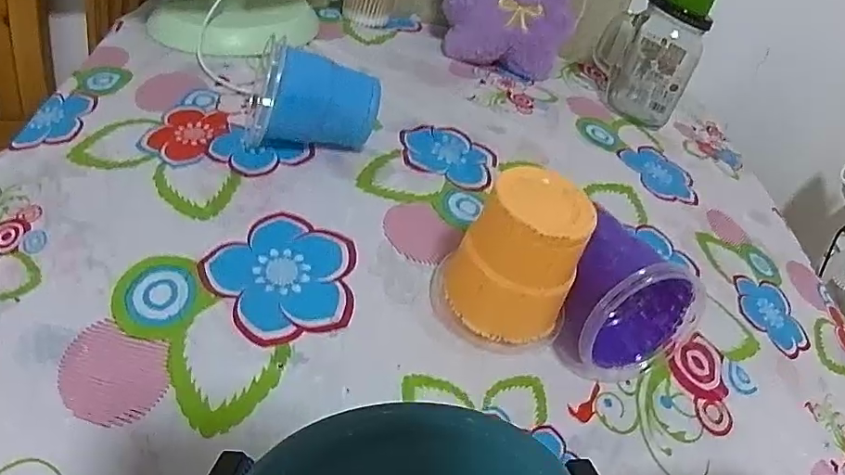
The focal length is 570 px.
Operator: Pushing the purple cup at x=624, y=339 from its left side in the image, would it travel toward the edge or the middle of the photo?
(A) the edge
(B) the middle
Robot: (A)
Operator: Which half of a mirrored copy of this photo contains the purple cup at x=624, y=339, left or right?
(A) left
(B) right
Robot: (A)
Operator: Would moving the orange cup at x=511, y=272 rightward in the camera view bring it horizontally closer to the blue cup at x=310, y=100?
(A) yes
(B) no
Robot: (B)
